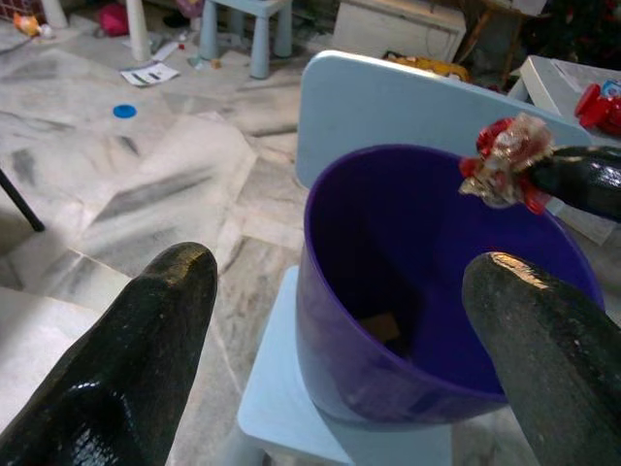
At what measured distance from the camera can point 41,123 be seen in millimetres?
1236

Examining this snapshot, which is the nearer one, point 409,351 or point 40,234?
point 409,351

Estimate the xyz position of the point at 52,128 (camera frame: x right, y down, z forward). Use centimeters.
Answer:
(-80.5, -31.0, 123.2)

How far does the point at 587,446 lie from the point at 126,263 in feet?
3.37

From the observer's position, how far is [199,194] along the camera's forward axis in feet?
3.79

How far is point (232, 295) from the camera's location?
3.145 ft

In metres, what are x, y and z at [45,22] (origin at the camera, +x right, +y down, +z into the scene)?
(-1.083, -0.834, 1.619)

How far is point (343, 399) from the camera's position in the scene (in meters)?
0.39

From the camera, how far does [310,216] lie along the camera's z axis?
34.7 centimetres

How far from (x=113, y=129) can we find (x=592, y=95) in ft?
4.34

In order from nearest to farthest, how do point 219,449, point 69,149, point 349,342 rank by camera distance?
point 349,342, point 219,449, point 69,149

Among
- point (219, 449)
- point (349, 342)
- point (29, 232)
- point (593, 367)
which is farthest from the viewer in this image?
point (29, 232)

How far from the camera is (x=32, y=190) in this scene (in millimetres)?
1058

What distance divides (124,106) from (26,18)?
23.99 inches

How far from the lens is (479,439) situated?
849 mm

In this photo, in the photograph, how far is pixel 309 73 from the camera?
0.48m

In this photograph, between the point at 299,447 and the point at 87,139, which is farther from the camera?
the point at 87,139

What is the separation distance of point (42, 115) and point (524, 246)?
4.668ft

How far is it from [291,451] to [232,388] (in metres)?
0.34

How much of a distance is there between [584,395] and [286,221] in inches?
42.96

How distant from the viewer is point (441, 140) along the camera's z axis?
1.660 feet

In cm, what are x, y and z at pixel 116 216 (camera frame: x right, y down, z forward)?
(-51.9, -3.4, 105.2)
